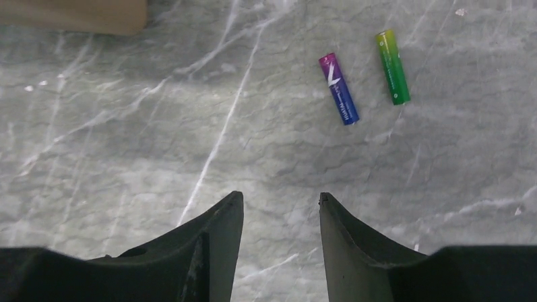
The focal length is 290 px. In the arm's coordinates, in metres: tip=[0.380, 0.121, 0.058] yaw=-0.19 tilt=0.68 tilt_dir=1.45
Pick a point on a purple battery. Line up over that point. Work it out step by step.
Purple battery: at (339, 88)
Where the gripper would land: (287, 174)
Offset right in the picture: about 0.032 m
Offset up in the picture: about 0.055 m
Picture right, in the arm's axes = (cos(yaw), sin(yaw)) = (cos(-0.19), sin(-0.19)) = (0.982, -0.189)
Picture up, in the arm's axes = (-sin(yaw), cos(yaw)) = (0.189, 0.982)
Move = offset right * picture right + offset up * picture up = 0.032 * (0.982, -0.189) + 0.055 * (0.189, 0.982) = (0.042, 0.048) m
New position = tip + move = (0.380, 0.121) + (0.042, 0.048) = (0.422, 0.169) m
Distance to move = sqrt(0.042^2 + 0.048^2) = 0.064 m
Lined up to begin with (within 0.02 m)? 0.064 >= 0.02, so no
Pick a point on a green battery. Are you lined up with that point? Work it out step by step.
Green battery: at (393, 66)
Where the gripper would land: (287, 174)
Offset right in the picture: about 0.063 m
Offset up in the picture: about 0.068 m
Picture right, in the arm's axes = (cos(yaw), sin(yaw)) = (cos(-0.19), sin(-0.19)) = (0.982, -0.189)
Picture up, in the arm's axes = (-sin(yaw), cos(yaw)) = (0.189, 0.982)
Move = offset right * picture right + offset up * picture up = 0.063 * (0.982, -0.189) + 0.068 * (0.189, 0.982) = (0.075, 0.055) m
New position = tip + move = (0.380, 0.121) + (0.075, 0.055) = (0.455, 0.176) m
Distance to move = sqrt(0.075^2 + 0.055^2) = 0.093 m
Lined up (within 0.02 m)? 0.093 >= 0.02, so no
